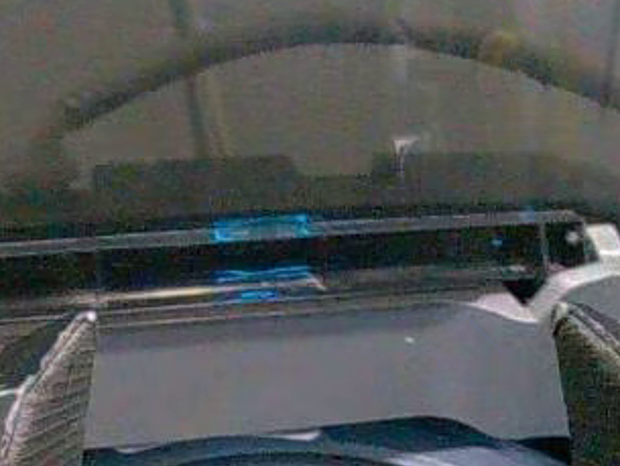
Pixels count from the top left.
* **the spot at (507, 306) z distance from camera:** 37.7 centimeters
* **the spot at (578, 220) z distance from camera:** 38.8 centimeters
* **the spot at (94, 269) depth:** 34.6 centimeters
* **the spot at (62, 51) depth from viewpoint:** 32.5 centimeters
